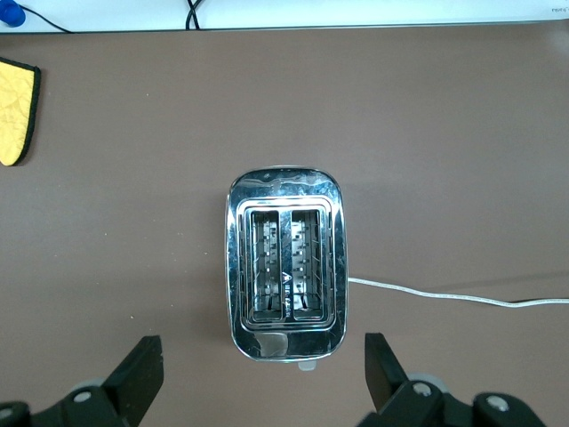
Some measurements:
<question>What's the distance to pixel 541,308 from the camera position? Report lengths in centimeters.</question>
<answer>Around 62.0 cm.</answer>
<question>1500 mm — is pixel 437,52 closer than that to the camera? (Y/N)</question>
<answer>Y.</answer>
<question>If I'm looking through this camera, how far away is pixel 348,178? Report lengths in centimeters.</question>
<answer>Around 62.3 cm.</answer>
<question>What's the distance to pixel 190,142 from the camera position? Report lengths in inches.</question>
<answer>Around 24.4 in.</answer>
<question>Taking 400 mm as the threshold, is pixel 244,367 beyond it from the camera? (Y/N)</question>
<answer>Y.</answer>
